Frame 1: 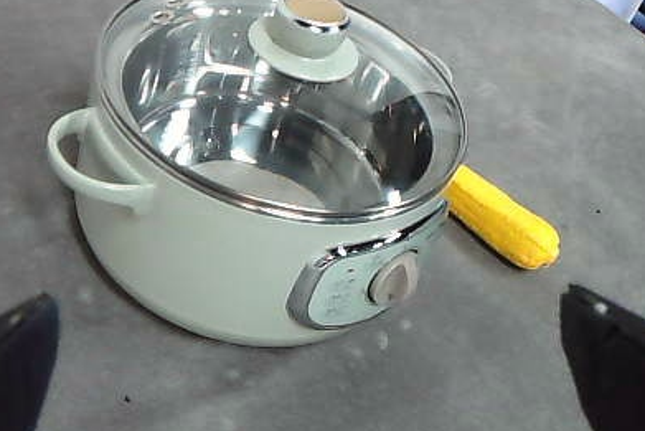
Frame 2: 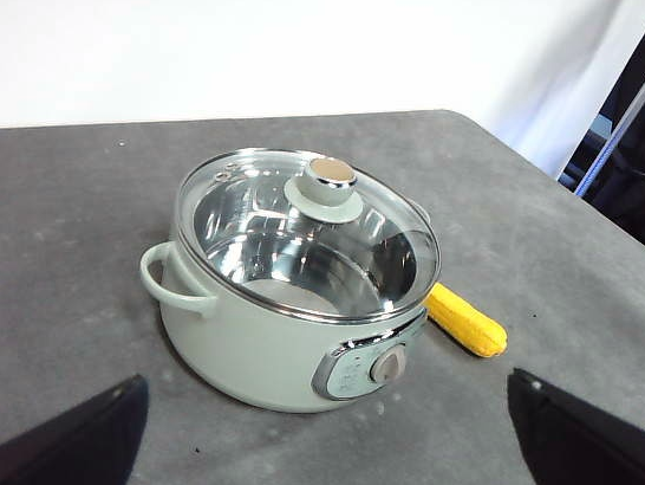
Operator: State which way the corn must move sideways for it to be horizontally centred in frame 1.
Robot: left
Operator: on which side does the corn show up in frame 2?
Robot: right
